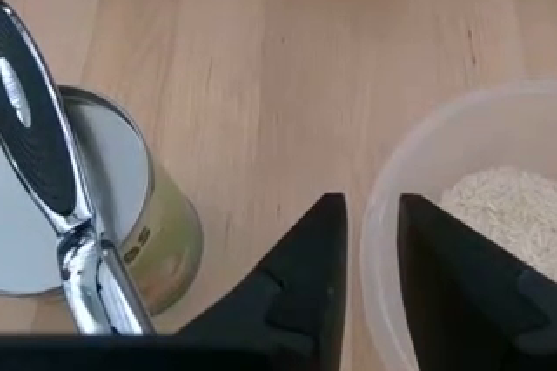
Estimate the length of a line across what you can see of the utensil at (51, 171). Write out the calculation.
True size ≈ 1.7 cm
Edge pixels: (22, 184), (80, 160)
Size in the image = √((80 - 22)² + (184 - 160)²) = 63 px
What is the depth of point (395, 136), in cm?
28.4
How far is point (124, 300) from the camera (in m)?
0.145
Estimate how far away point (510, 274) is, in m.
0.072
